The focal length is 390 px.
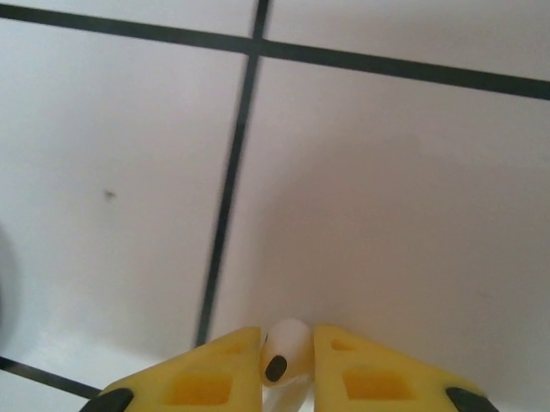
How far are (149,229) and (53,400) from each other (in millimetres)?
60

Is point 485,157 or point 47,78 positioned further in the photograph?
point 47,78

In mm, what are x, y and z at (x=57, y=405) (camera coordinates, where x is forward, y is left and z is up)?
(113, 63, -57)

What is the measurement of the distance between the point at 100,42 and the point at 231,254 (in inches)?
2.58

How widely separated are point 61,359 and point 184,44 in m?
0.094

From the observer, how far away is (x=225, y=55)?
0.315 feet

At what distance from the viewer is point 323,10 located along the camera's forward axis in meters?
0.091

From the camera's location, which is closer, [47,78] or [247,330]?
[247,330]

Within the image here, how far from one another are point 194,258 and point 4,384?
0.073 m

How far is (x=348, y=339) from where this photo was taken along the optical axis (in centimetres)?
8.1

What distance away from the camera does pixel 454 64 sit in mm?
86

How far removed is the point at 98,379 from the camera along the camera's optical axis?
0.360ft

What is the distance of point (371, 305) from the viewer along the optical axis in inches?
3.67

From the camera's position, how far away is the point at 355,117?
9.1 centimetres

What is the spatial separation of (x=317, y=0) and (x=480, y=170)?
0.177ft

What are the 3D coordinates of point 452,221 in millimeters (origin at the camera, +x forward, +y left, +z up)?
(88, -40, -3)

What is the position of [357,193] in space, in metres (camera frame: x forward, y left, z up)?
(0.092, -0.019, 0.003)

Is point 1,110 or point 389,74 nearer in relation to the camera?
point 389,74

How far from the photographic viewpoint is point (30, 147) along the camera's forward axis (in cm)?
10.9

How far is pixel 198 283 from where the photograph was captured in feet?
0.333

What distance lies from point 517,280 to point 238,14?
89 millimetres
